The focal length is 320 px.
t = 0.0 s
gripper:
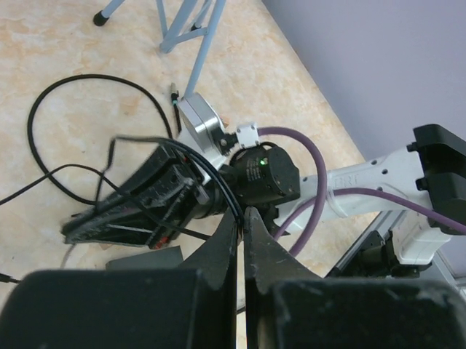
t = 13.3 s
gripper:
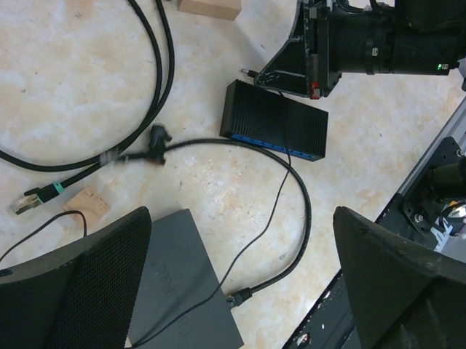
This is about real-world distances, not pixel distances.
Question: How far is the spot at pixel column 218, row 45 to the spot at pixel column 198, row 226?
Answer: Around 22.8 cm, point to point.

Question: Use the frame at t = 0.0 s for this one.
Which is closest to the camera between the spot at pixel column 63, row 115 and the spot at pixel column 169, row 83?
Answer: The spot at pixel column 63, row 115 is closer.

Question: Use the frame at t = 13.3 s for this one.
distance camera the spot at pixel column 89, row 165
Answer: About 31.6 cm from the camera.

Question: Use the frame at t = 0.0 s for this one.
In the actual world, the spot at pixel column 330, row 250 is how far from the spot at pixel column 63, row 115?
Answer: Somewhere around 54.6 cm.

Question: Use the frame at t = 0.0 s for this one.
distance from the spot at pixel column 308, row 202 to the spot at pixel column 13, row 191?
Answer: approx 36.7 cm

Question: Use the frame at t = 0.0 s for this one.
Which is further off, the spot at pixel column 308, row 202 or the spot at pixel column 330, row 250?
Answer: The spot at pixel column 330, row 250 is more distant.

